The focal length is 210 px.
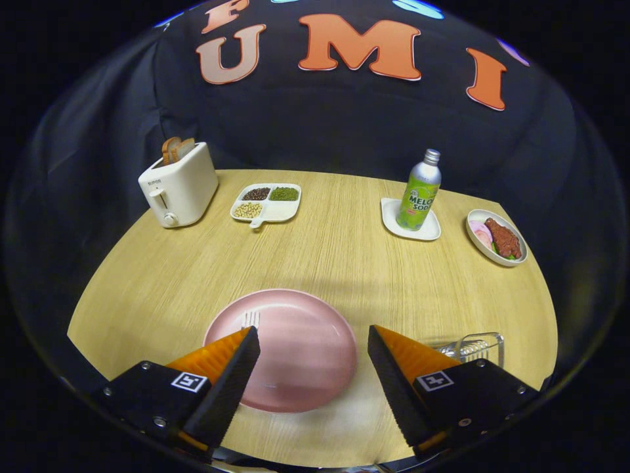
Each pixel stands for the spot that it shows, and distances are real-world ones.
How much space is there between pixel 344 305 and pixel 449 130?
654 millimetres

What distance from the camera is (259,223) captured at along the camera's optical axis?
421 millimetres

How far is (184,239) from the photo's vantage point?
16.27 inches

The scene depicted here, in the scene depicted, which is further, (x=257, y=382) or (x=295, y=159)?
(x=295, y=159)

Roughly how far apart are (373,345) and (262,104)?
76.4 centimetres

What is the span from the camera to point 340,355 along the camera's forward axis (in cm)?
23.6

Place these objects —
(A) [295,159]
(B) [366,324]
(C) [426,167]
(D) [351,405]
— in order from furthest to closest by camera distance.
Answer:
(A) [295,159] → (C) [426,167] → (B) [366,324] → (D) [351,405]

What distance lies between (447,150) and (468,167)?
0.111 meters

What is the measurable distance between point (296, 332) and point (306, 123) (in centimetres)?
65.7

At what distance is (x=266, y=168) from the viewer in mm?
760

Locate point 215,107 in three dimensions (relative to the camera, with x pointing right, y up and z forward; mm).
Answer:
(-363, 551, 590)

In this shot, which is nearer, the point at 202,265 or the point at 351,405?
the point at 351,405

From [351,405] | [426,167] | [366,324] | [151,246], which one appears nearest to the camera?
[351,405]

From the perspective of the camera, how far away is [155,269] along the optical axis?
34.6 cm

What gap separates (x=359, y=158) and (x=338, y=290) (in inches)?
20.65

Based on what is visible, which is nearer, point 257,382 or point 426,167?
point 257,382

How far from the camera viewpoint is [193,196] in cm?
41.1

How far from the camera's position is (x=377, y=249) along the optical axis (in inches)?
15.37

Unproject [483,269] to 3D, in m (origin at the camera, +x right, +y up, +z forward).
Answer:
(0.348, -0.072, 0.339)

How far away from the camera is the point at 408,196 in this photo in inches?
14.93

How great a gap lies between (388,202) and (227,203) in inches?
15.84

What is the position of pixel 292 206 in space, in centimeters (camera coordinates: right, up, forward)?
(-5.0, 7.6, 47.1)

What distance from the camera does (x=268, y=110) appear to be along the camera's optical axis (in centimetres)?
58.2
